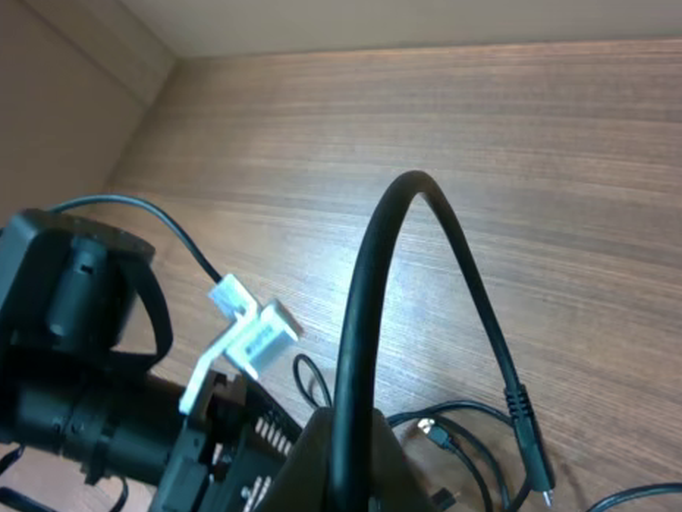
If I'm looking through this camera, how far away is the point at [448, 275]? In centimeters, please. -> About 46 centimeters from the camera.
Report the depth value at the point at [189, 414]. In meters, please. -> It's roughly 0.25 meters from the lens.
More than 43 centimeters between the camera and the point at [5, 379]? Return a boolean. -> false
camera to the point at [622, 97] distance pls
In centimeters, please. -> Roughly 44 centimeters.
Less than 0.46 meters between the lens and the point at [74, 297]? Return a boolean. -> true
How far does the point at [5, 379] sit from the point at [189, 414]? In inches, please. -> approx 4 inches
